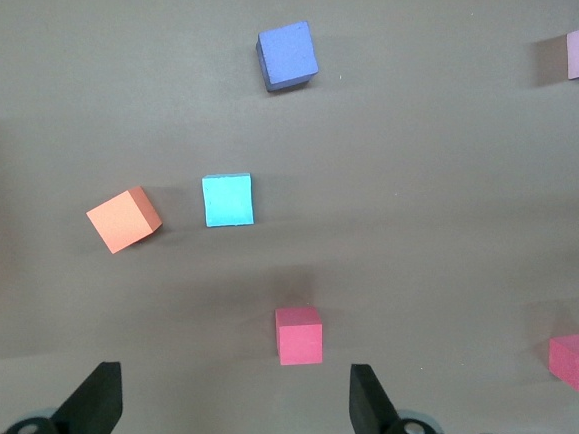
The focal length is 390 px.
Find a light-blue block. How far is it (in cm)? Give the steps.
Position in the image: (226, 191)
Endpoints: (225, 174), (229, 225)
Span in pixels = sqrt((229 - 225)^2 + (225 - 174)^2) = 51 px
Actual span ≈ 6.4 cm
Distance from the camera = focal length * actual span / span in pixels = 390 * 6.4 / 51 = 48.9 cm
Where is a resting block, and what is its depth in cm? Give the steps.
Position in the image: (284, 47)
Endpoints: (260, 62), (313, 49)
Span in pixels = sqrt((313 - 260)^2 + (62 - 49)^2) = 55 px
Actual span ≈ 6.2 cm
Distance from the camera = focal length * actual span / span in pixels = 390 * 6.2 / 55 = 44.0 cm
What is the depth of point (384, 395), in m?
0.12
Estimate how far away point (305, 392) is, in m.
0.61
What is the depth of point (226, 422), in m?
0.61
